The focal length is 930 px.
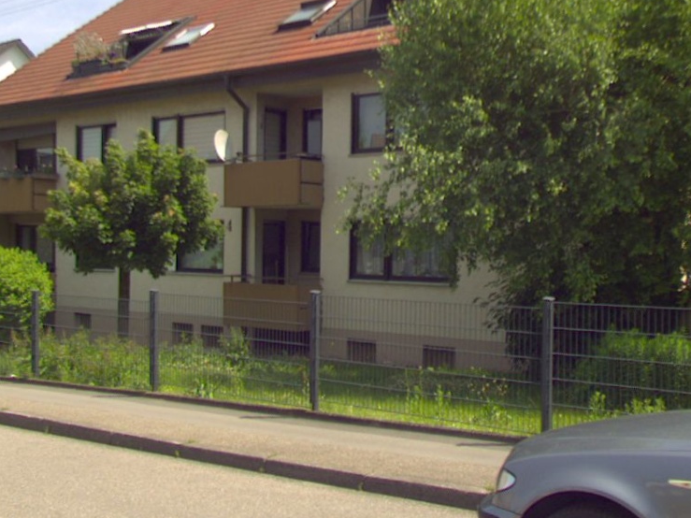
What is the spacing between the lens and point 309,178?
66.3 feet

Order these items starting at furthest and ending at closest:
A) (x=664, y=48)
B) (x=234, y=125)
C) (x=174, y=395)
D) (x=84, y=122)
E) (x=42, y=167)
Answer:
(x=42, y=167), (x=84, y=122), (x=234, y=125), (x=664, y=48), (x=174, y=395)

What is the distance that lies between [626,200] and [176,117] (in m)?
14.8

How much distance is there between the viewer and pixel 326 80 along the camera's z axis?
20.5m

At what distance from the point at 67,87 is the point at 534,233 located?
17.7 meters

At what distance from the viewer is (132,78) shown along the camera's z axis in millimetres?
24337

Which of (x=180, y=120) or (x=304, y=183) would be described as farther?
(x=180, y=120)

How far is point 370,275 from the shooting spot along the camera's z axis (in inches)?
794

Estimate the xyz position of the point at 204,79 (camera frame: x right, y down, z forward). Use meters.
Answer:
(-3.33, -4.12, 21.83)

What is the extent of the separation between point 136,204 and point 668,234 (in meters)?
8.79

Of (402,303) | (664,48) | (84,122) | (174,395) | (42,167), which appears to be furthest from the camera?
(42,167)

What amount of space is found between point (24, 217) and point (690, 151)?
22.0 m

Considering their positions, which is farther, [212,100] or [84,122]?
[84,122]

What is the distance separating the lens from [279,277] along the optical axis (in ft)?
74.7

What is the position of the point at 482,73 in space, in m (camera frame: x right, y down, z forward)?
(1.89, -2.48, 12.90)

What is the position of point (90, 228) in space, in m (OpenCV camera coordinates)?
(-4.39, -0.51, 15.91)

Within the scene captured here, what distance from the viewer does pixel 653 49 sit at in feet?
37.4

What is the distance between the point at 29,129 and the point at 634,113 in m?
21.8

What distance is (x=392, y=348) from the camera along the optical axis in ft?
63.8

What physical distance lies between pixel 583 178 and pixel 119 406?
6.07 m

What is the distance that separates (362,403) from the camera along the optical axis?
35.9 feet

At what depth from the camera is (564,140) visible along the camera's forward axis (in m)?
11.4

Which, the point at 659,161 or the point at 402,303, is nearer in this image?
the point at 659,161
